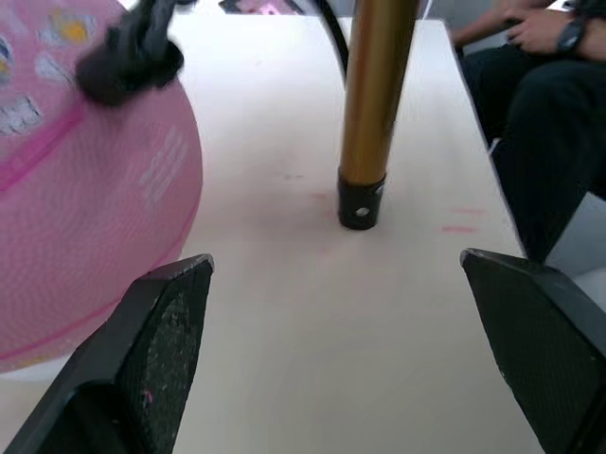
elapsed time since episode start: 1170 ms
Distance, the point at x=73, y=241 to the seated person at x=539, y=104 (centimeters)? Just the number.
75.4
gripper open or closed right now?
It's open.
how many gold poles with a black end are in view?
There is one.
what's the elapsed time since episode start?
It's 1170 ms since the episode started.
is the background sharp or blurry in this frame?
The background is blurry.
